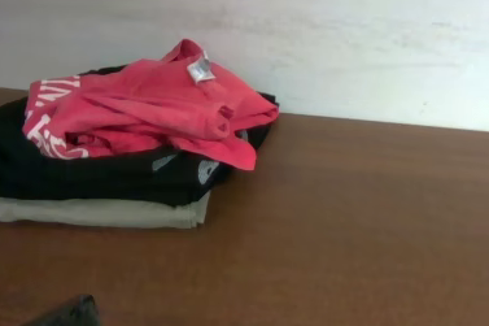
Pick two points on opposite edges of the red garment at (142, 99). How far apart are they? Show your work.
Actual span ~ 27.2 cm
Edges: (29, 93), (277, 108)
Span in the image = sqrt((277 - 29)**2 + (108 - 93)**2) = 248 px
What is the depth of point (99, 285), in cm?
32.2
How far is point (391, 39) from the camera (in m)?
0.58
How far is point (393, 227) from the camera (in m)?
0.41
